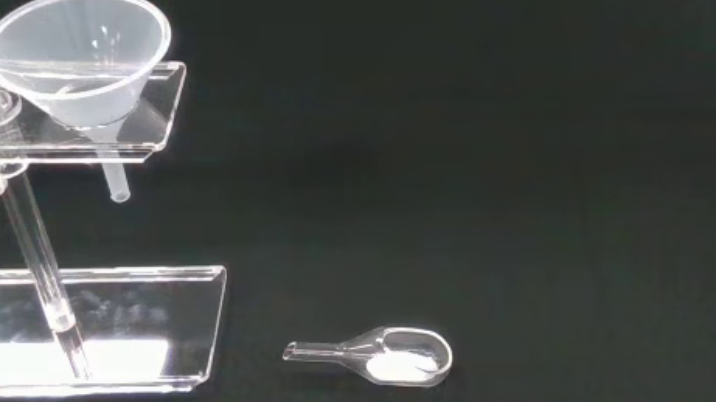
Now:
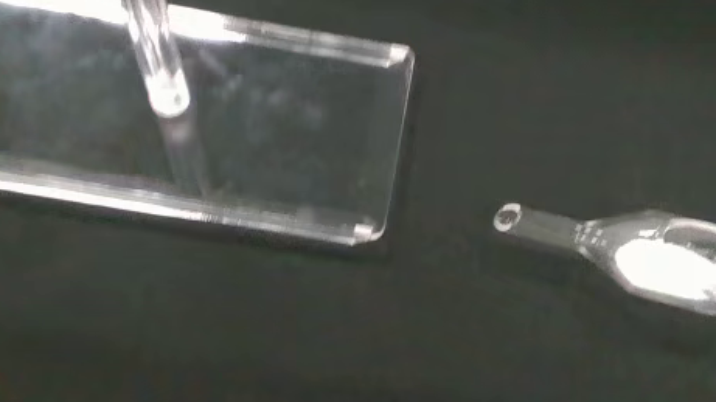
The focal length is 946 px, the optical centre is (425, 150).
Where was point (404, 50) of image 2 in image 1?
[220, 267]
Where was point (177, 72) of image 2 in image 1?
[65, 302]
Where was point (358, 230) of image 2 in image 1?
[191, 378]
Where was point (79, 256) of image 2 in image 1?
out of view
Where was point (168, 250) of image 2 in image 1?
out of view
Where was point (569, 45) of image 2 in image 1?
[332, 248]
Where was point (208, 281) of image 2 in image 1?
out of view
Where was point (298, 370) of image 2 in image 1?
out of view
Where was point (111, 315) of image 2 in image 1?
out of view
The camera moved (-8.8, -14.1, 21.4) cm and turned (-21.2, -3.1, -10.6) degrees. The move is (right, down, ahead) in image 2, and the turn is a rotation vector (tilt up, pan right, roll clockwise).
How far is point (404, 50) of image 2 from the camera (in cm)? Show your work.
Match in image 1: (220, 267)
Lens distortion: small
Without the rotation = (220, 267) rotated by (21.2, 3.1, 10.6) degrees = (283, -122)
Shift in y = -122 − 50 = -172 px
Pixels from centre = -122 − 150 = -272 px
Depth = (focal length × move down − pixels from centre × move ahead) / shift = (946 × (-14.1) − (-272) × 21.4) / (-172) = (-13338.6 − (-5820.8)) / (-172) = -7517.8 / (-172) = 43.7 cm
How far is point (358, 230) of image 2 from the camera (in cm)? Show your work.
Match in image 1: (191, 378)
Lens distortion: small
Without the rotation = (191, 378) rotated by (21.2, 3.1, 10.6) degrees = (242, -17)
Shift in y = -17 − 230 = -247 px
Pixels from centre = -17 − 150 = -167 px
Depth = (focal length × move down − pixels from centre × move ahead) / shift = (946 × (-14.1) − (-167) × 21.4) / (-247) = (-13338.6 − (-3573.8)) / (-247) = -9764.8 / (-247) = 39.5 cm
